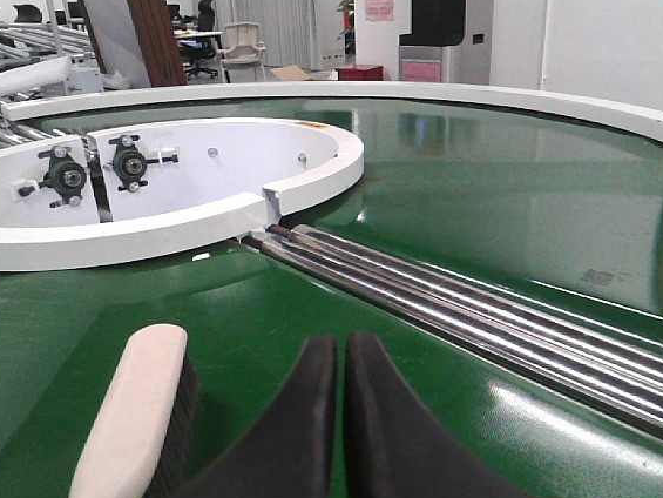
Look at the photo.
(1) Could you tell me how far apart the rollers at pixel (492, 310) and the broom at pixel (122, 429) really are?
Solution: about 12.1 in
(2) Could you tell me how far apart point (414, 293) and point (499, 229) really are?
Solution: about 7.2 in
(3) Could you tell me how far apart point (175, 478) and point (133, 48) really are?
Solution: about 77.8 in
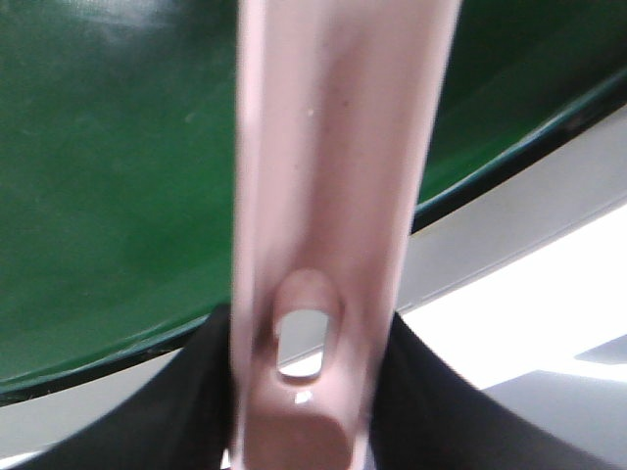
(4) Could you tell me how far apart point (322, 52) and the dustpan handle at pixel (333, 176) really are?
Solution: about 1.0 in
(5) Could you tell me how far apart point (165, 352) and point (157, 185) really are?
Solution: about 3.8 in
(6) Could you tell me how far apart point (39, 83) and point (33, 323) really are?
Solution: about 5.1 in
